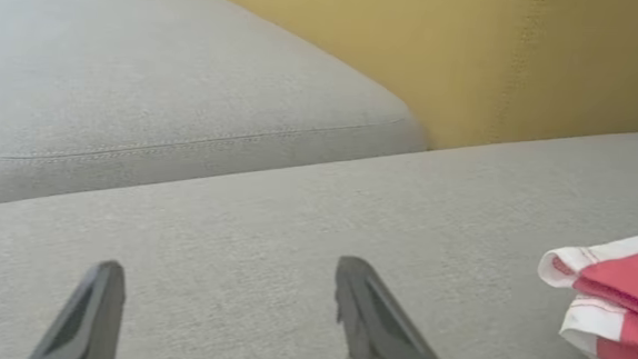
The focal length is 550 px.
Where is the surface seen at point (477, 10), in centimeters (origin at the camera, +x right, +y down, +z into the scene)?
(18.1, -19.5, 68.8)

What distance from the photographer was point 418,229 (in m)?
0.35

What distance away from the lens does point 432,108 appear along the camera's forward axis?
76.1 cm

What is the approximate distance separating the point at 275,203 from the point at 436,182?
13.1 centimetres

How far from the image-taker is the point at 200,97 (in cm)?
61.6

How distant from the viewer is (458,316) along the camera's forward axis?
0.914 ft

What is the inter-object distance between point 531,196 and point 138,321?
0.976ft

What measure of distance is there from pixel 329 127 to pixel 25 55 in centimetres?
41.5

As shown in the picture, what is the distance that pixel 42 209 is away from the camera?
34.5 cm

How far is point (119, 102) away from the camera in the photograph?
1.881 ft

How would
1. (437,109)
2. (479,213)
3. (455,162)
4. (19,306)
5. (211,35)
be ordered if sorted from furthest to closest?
1. (211,35)
2. (437,109)
3. (455,162)
4. (479,213)
5. (19,306)

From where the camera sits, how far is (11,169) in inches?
19.09

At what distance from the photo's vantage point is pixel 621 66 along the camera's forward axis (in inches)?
28.19

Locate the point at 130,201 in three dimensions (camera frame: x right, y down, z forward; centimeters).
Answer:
(-13.0, 1.5, 36.3)

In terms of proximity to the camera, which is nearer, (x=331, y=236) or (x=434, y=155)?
(x=331, y=236)

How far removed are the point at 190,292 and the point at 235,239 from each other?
2.29 inches

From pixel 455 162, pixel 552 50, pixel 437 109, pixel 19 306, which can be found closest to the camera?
pixel 19 306

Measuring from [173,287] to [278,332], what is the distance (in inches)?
2.42

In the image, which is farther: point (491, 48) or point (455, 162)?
point (491, 48)

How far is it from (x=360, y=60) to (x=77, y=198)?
1.978 ft

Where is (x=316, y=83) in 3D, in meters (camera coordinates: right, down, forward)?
(-0.006, -0.120, 0.706)

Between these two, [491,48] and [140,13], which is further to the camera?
[140,13]

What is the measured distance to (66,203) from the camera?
35.9cm
